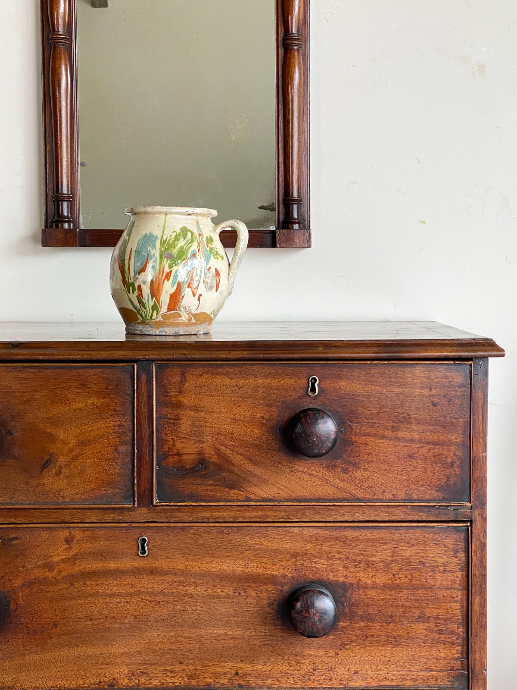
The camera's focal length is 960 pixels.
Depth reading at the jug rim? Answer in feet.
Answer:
4.1
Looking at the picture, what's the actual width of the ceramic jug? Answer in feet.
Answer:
0.6
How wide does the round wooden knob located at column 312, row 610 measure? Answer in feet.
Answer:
0.2
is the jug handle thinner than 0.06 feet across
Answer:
No
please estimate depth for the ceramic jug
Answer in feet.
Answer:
4.0
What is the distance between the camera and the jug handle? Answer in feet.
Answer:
4.3
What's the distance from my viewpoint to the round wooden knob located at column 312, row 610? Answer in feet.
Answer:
3.8
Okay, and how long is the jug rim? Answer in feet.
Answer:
0.4
